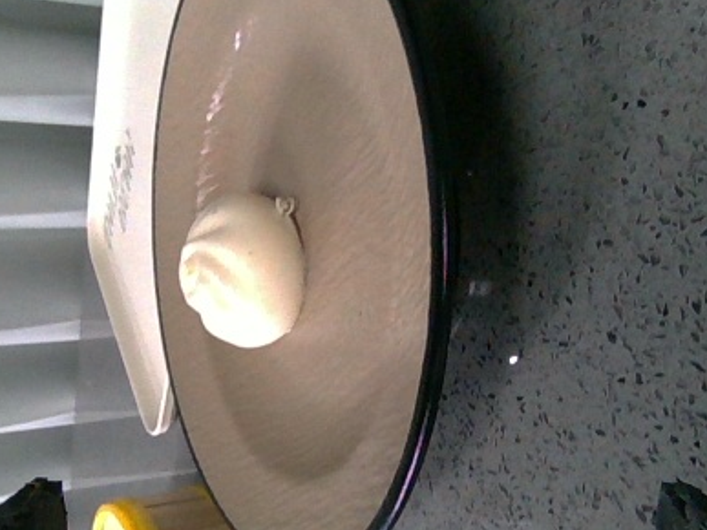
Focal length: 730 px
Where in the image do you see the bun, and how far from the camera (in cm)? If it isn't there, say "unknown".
<242, 273>, 25.1 centimetres
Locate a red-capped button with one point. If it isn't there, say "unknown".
unknown
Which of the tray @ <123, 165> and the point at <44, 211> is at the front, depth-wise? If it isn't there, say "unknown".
the tray @ <123, 165>
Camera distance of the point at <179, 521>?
around 37.1 centimetres
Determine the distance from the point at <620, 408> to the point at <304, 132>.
around 14.4 centimetres
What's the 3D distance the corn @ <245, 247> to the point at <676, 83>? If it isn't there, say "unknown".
unknown
